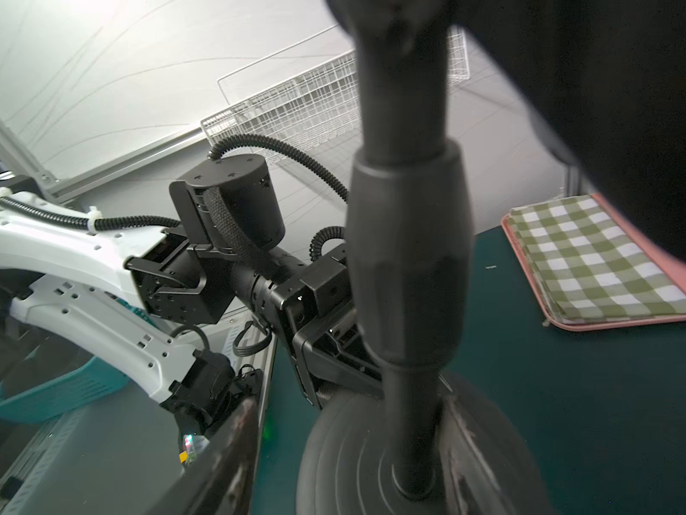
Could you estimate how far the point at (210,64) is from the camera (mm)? 489 mm.
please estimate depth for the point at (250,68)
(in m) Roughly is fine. 0.50 m.
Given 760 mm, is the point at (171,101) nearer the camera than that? Yes.
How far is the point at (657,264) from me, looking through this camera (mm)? 436 mm.
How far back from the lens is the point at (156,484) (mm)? 463 mm.
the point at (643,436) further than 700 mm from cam No.
